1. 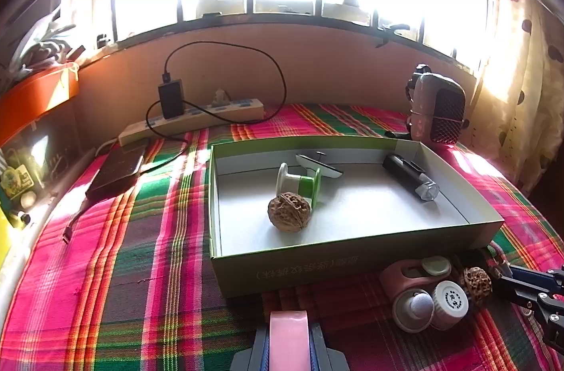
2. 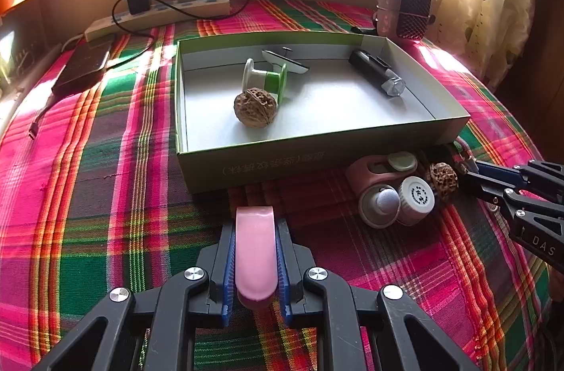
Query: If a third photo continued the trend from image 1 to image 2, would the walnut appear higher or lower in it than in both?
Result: higher
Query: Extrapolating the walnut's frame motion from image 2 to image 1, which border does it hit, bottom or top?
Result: bottom
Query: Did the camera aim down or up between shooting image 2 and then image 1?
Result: up
